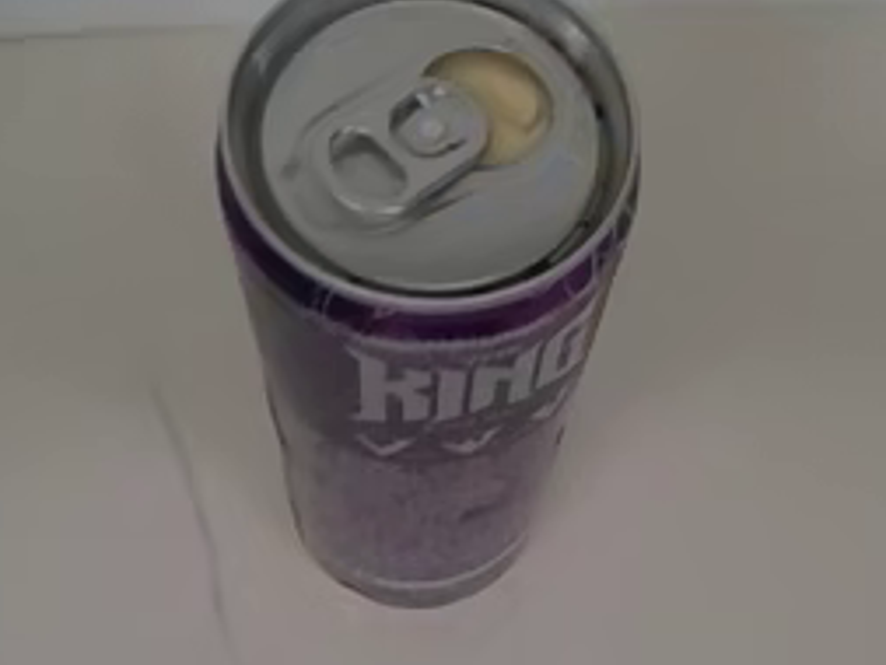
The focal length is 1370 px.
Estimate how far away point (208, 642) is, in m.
0.300
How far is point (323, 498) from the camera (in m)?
0.248
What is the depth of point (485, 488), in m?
0.234
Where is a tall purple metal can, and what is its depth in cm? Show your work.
Pixel: (432, 131)
Edges: (243, 280), (611, 280)
Size in pixels = 611 - 243 = 368 px
Actual size: about 4.8 cm
Depth = focal length * actual size / size in pixels = 1370 * 4.8 / 368 = 17.9 cm
